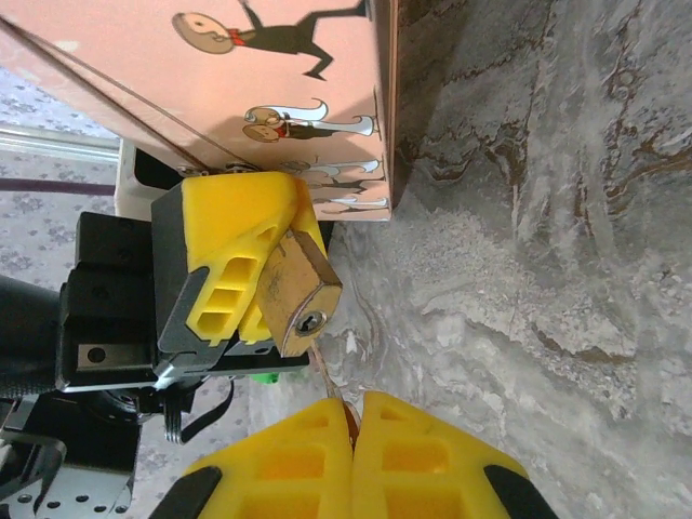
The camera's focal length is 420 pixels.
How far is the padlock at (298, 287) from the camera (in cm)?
12.6
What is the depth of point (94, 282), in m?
0.161
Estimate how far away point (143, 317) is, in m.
0.164
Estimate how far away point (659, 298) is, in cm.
11.7
